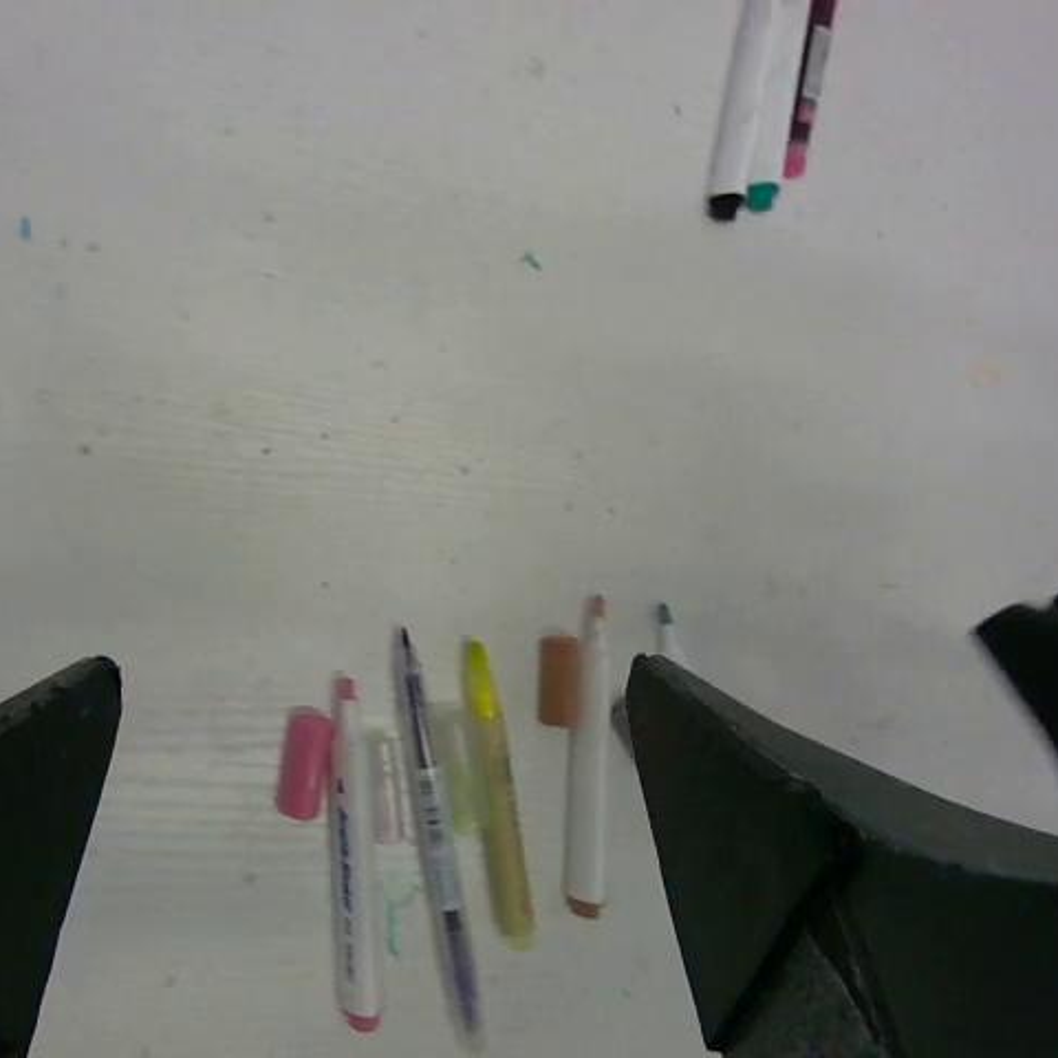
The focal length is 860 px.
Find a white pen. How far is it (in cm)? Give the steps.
Location: (591, 726)
Endpoints: (583, 915), (594, 596)
Apparent span = √((594 - 583)² + (915 - 596)²) = 319 px
True span ≈ 11.3 cm
Depth = focal length · true span / apparent span = 860 · 11.3 / 319 = 30.5 cm
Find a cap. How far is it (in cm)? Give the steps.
Location: (309, 726)
Endpoints: (297, 818), (312, 709)
Apparent span = √((312 - 297)² + (818 - 709)²) = 110 px
True span ≈ 3.4 cm
Depth = focal length · true span / apparent span = 860 · 3.4 / 110 = 26.6 cm
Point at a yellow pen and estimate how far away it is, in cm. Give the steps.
Location: (499, 821)
Endpoints: (473, 641), (519, 949)
Apparent span = √((519 - 473)² + (949 - 641)²) = 311 px
True span ≈ 10.9 cm
Depth = focal length · true span / apparent span = 860 · 10.9 / 311 = 30.1 cm
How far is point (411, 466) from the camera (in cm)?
28.1
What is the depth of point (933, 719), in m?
0.368
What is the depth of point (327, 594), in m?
0.271
